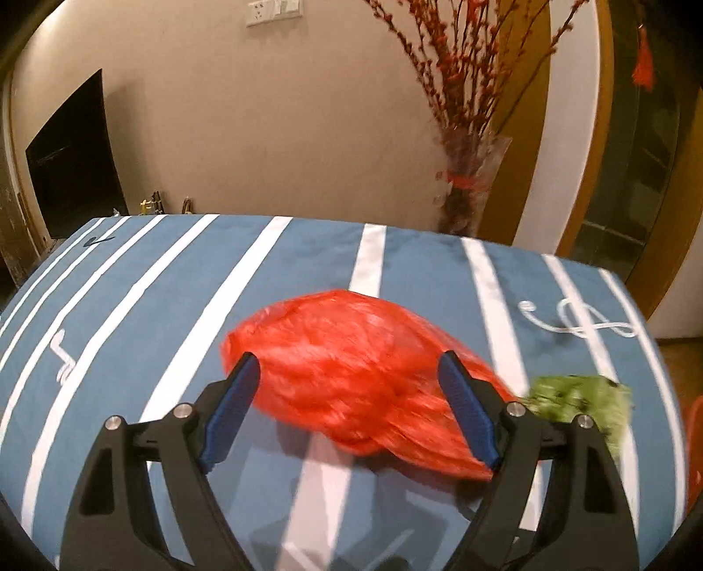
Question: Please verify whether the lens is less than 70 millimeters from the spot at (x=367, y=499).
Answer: no

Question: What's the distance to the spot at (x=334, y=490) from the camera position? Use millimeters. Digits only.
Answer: 127

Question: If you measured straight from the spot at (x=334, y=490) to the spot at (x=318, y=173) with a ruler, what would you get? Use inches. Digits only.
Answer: 30.9

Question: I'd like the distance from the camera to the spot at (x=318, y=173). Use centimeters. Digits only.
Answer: 75.7

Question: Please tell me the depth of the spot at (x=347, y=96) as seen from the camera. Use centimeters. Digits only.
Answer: 59.3

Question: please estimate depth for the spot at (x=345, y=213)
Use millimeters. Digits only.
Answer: 831

